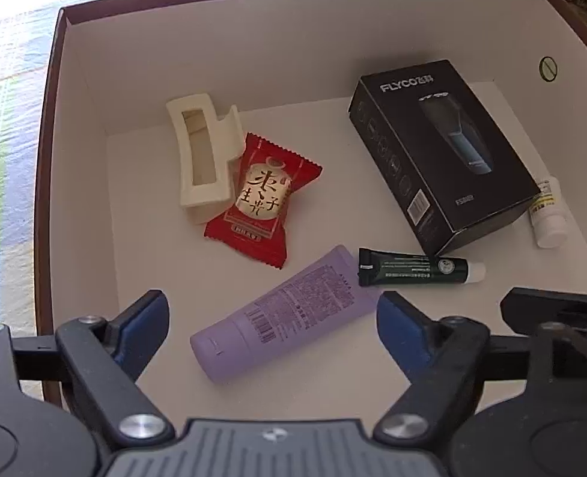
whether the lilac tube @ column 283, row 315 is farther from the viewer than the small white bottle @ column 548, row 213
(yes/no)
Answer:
no
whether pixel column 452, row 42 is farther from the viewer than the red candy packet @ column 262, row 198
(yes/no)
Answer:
yes
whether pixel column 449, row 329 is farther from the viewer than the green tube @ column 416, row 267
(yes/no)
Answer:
no
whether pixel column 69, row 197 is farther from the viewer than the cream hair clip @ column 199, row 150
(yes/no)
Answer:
no
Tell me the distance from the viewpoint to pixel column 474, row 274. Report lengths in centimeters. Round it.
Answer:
roughly 27cm
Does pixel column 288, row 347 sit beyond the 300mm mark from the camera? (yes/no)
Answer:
no
